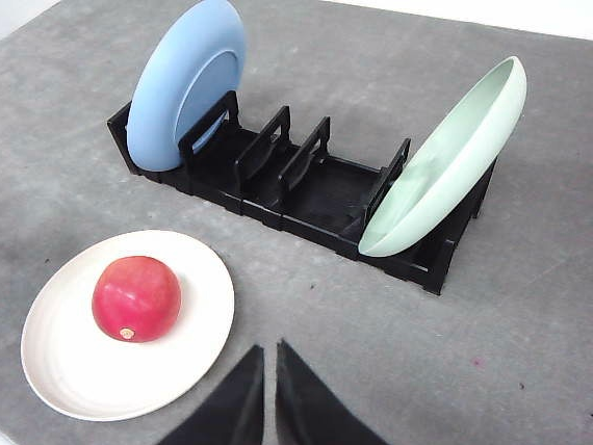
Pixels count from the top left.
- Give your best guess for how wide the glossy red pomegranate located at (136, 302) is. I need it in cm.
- About 7.6 centimeters across.
